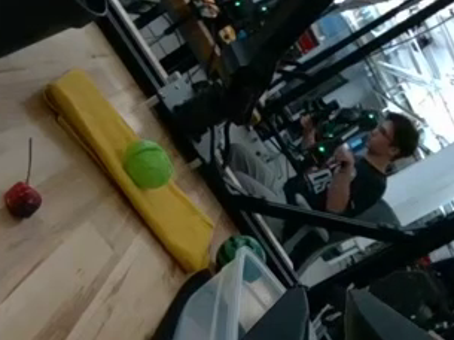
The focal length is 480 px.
Which side of the green ball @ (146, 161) would you tap to send it toward the middle of the picture, left or right?
[1] right
[2] left
Answer:
[2] left
Suppose the planner flips the frame vertically. Which side, right or left, holds the green ball?
[1] right
[2] left
Answer:
[2] left
